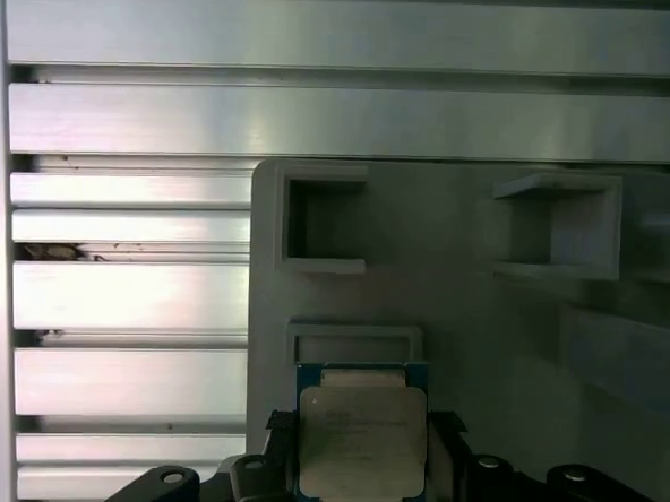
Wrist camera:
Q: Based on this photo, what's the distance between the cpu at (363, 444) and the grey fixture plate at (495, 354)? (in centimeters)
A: 8.8 centimeters
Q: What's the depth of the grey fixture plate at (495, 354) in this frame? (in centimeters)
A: 20.2 centimeters
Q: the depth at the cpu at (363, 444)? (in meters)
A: 0.143 meters
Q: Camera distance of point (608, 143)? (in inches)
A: 8.1 inches
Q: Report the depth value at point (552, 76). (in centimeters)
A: 20.5 centimeters
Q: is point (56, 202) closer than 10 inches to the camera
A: yes
